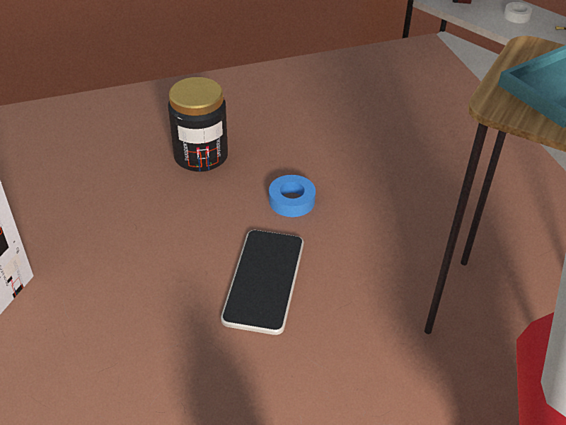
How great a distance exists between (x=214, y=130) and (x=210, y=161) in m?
0.05

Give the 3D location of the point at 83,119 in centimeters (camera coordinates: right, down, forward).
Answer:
(-29.4, -13.7, 103.8)

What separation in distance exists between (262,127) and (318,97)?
4.54 inches

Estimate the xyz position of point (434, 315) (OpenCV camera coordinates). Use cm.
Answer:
(16.2, 11.0, 74.9)

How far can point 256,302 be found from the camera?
2.589ft

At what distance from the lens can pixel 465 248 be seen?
82.9 centimetres

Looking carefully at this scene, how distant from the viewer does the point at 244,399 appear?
710mm

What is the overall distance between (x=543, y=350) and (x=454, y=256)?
35.2 centimetres

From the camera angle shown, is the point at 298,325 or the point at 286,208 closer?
the point at 298,325

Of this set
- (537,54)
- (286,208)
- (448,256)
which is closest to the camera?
(537,54)

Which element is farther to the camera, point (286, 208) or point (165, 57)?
point (165, 57)

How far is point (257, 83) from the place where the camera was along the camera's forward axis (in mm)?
1114

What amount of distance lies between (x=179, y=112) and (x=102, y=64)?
4.886ft

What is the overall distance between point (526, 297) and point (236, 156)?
0.42 metres

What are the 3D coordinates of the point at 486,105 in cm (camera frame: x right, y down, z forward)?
(16.4, -8.7, 56.8)

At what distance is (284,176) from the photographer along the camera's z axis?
3.038 ft

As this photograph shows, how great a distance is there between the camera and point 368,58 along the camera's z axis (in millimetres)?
1173

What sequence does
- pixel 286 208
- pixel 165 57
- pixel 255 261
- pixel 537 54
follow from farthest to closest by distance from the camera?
pixel 165 57 > pixel 286 208 > pixel 255 261 > pixel 537 54

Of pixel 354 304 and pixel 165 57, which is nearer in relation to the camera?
pixel 354 304

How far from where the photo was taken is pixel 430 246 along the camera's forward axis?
86.6cm

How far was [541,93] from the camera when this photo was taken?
1.892 ft

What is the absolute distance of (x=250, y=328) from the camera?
30.14 inches

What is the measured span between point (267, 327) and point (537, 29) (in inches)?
36.55
